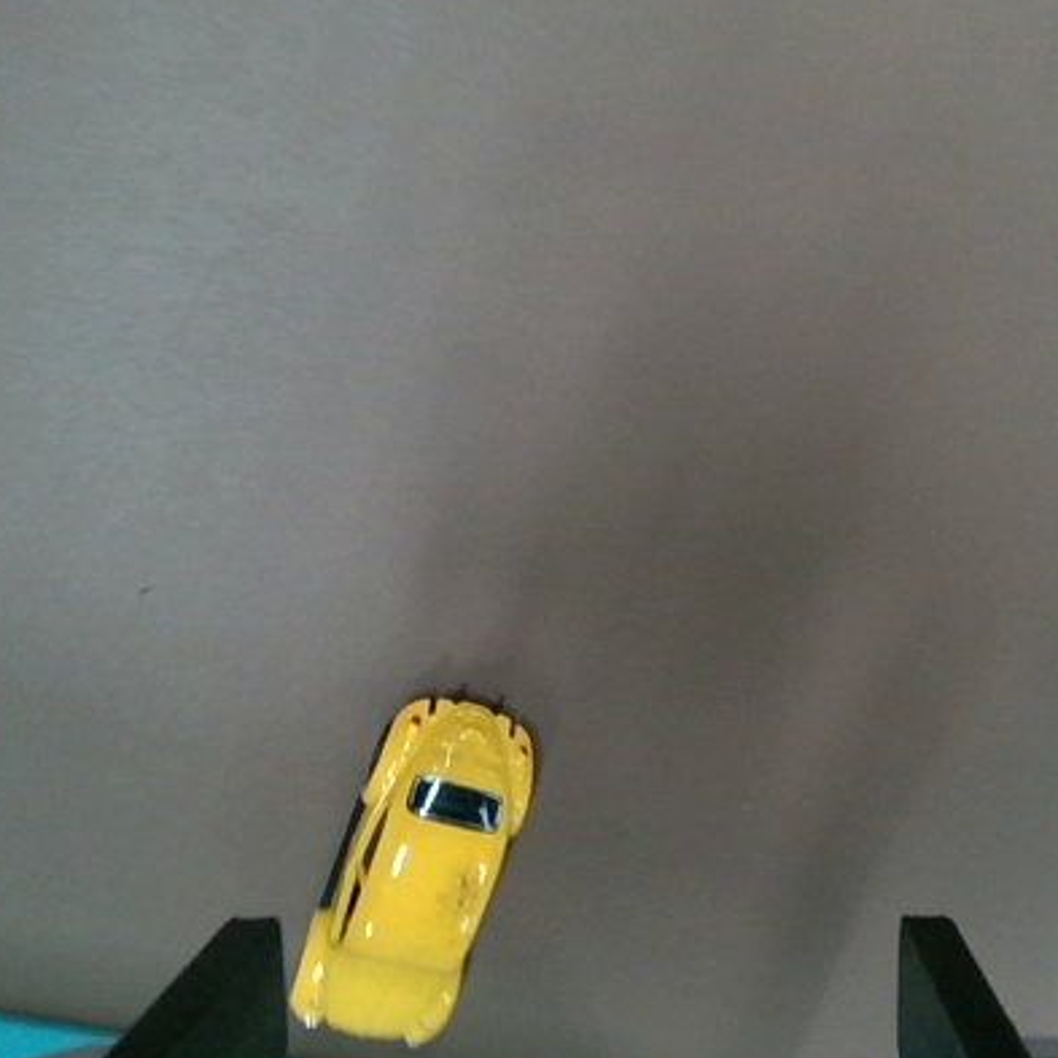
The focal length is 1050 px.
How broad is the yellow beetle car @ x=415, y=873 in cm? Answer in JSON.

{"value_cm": 4.7}

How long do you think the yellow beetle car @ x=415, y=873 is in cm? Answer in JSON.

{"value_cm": 10.4}

